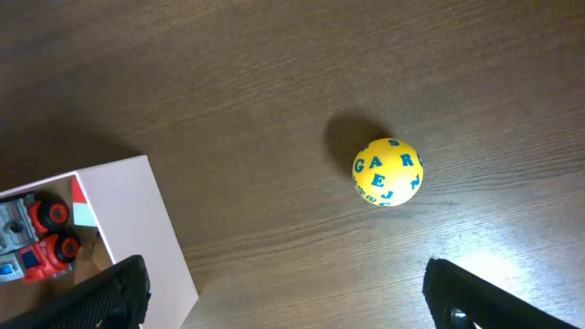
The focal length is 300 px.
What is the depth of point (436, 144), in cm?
31.6
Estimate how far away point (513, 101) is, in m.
0.305
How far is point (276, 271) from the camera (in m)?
0.351
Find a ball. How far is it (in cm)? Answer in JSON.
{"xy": [387, 176], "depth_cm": 26.1}
